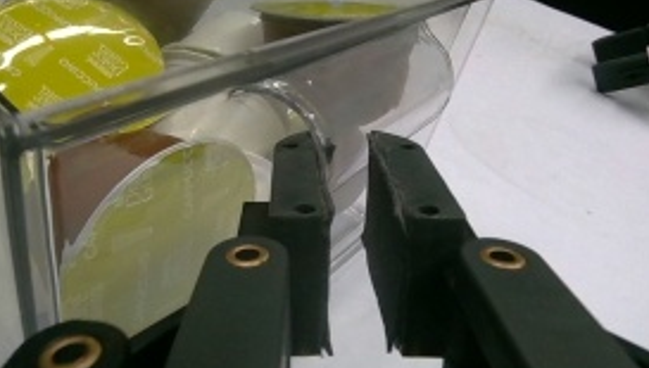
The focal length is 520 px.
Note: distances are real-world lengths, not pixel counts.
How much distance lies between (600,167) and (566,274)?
0.120m

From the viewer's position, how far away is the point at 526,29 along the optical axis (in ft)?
1.691

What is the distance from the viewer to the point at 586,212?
0.286 m

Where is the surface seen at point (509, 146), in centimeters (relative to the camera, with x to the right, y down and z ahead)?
(11.2, -2.4, 32.1)

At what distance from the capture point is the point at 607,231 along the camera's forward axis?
0.278m

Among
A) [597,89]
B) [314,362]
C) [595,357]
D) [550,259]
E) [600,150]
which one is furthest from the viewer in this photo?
[597,89]

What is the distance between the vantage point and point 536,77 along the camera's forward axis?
0.423 meters

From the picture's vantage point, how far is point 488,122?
33.9 cm

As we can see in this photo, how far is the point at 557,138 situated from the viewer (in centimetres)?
34.5

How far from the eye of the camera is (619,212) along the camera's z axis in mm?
295

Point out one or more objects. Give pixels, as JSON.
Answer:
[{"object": "clear plastic box", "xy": [13, 131]}]

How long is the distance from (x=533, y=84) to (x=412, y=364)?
29.8cm

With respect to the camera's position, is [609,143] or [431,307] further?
[609,143]

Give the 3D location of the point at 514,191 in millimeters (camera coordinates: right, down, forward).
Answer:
(101, 3, 283)

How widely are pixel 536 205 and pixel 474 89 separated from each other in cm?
12.4

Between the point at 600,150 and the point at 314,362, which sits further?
the point at 600,150

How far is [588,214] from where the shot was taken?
0.936 ft

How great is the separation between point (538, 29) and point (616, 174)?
249 mm
